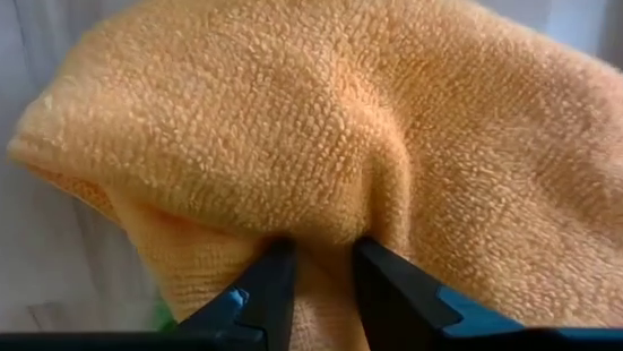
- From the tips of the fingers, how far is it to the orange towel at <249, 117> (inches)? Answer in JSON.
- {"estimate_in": 2}
